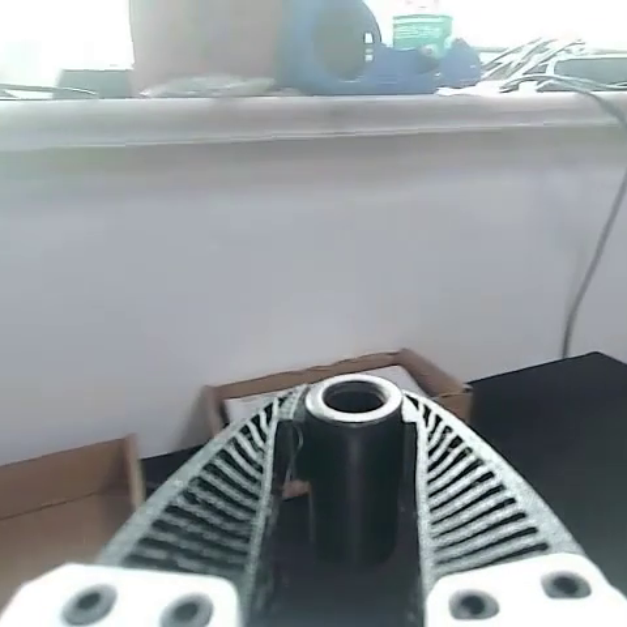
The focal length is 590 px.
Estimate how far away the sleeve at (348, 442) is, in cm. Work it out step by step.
Real span ≈ 4.0 cm
Opposite edges: (344, 563), (351, 375)
Span in the image = √((351 - 344)² + (563 - 375)²) = 188 px
Depth = focal length · real span / span in the image = 590 · 4.0 / 188 = 12.6 cm
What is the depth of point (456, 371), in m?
0.575
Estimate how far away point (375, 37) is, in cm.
45.8
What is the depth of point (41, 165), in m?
0.397
